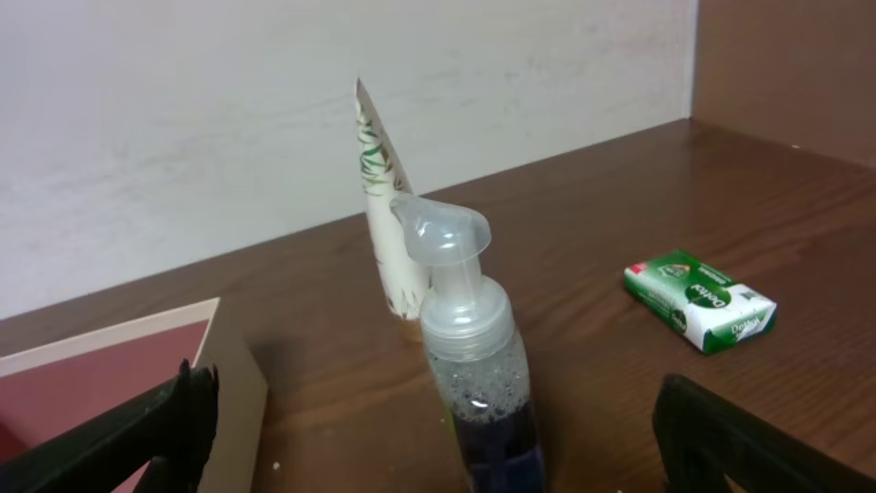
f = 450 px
How far forward until the jaws are level with the green packet?
A: 18.4 centimeters B: 12.7 centimeters C: 26.7 centimeters
=> A
Need the left-right offset of the green packet wrt the fingertips.
A: 18.6 centimeters right B: 18.6 centimeters left
=> A
